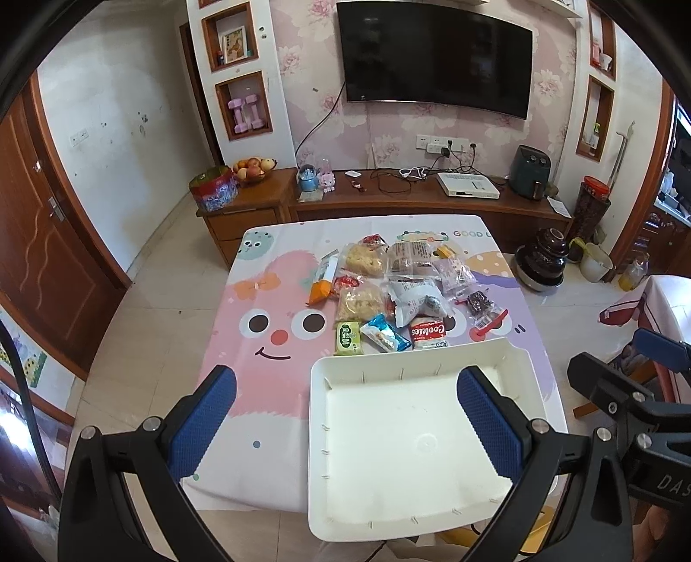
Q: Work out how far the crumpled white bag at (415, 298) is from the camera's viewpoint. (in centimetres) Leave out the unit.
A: 43.1
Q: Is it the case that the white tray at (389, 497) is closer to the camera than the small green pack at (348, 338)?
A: Yep
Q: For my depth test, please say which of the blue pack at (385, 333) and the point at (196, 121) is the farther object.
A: point at (196, 121)
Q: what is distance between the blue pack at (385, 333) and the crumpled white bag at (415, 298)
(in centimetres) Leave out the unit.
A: 7.6
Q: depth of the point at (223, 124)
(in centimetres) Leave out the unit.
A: 120.8
